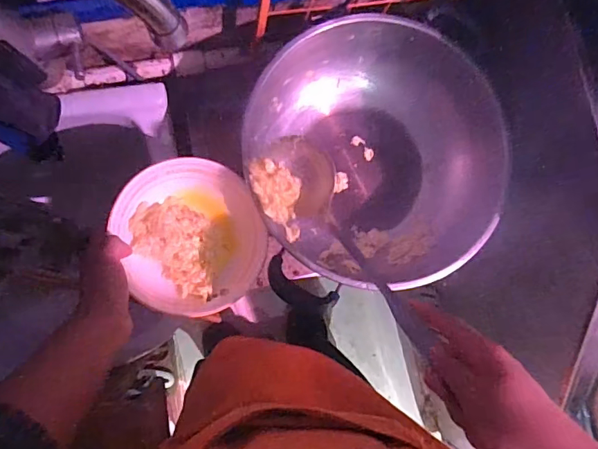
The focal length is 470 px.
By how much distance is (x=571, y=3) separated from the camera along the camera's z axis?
19.26 inches

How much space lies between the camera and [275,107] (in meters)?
0.646

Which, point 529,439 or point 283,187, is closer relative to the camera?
point 529,439

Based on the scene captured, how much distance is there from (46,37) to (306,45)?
312 millimetres

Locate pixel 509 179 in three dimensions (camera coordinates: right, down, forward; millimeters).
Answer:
(264, -56, 590)

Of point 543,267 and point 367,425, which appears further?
point 543,267

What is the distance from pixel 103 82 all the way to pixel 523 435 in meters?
0.622

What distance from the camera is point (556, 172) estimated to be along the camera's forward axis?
0.533 meters

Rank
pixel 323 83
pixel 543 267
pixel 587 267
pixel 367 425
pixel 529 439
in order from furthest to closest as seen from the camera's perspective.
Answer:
pixel 323 83 > pixel 543 267 > pixel 587 267 > pixel 367 425 > pixel 529 439

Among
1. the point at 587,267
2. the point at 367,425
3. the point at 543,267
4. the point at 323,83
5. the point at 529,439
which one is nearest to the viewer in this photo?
the point at 529,439

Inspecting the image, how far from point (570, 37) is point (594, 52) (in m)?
0.032

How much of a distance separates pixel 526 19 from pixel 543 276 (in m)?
0.303

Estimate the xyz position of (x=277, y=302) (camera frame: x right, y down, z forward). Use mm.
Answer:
(-54, 200, 1210)

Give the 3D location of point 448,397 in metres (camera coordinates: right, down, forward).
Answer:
(0.120, 0.139, 0.378)

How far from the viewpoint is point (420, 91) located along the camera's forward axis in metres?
0.649

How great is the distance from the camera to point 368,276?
24.75 inches

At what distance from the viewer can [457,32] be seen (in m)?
0.582

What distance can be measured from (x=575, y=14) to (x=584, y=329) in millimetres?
346

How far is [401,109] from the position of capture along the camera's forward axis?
673 millimetres

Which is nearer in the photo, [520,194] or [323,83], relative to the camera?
[520,194]

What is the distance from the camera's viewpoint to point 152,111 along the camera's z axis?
0.640 meters

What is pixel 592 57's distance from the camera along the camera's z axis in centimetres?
47.2

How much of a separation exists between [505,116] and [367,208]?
225mm
